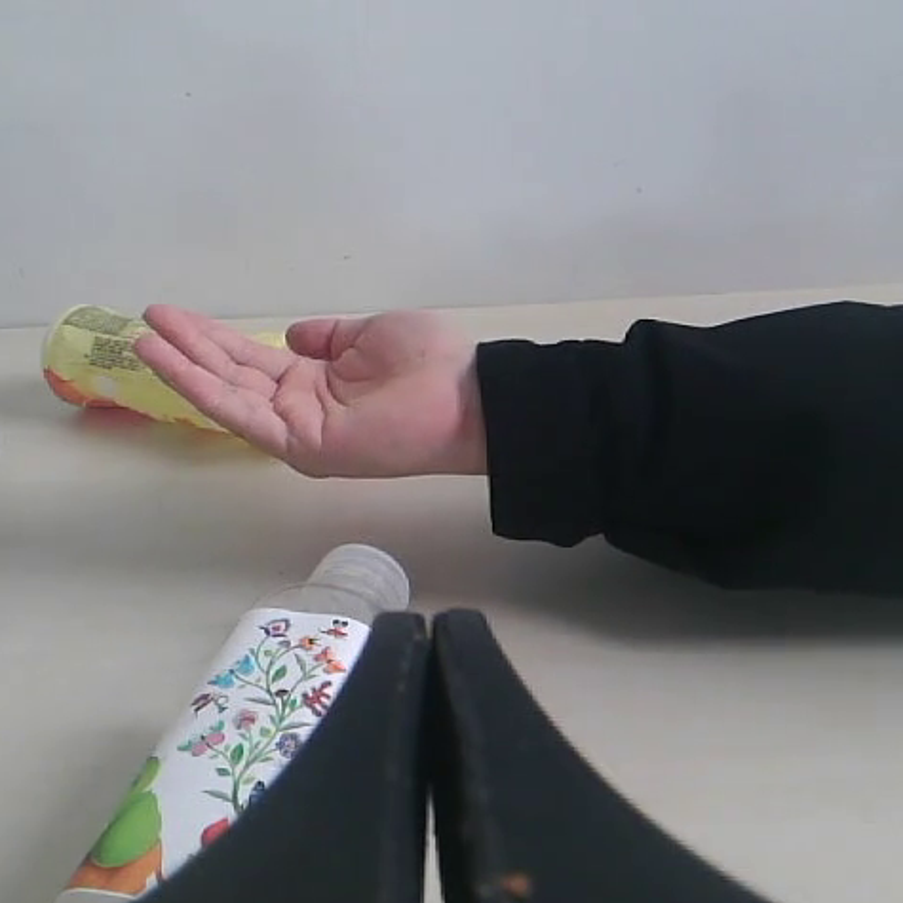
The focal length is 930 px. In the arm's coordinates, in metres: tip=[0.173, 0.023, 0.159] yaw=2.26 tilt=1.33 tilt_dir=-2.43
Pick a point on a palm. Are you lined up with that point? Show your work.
Palm: pixel (371, 398)
Going straight down, the gripper lands: below the image
Error right in the image ≈ -0.026 m
Error up in the image ≈ 0.228 m
Image right, in the arm's axes = (cos(yaw), sin(yaw)) = (cos(2.26), sin(2.26)) = (-0.636, 0.772)
Image up, in the arm's axes = (-sin(yaw), cos(yaw)) = (-0.772, -0.636)
Move = error right × image right + error up × image up = -0.026 × (-0.636, 0.772) + 0.228 × (-0.772, -0.636) = (-0.159, -0.165) m
Goal = tip + move = (0.173, 0.023) + (-0.159, -0.165) = (0.014, -0.142) m
Length of the move = √((-0.159)² + (-0.165)²) = 0.229 m
Lined up (within 0.02 m)? 0.229 ≥ 0.02, so no
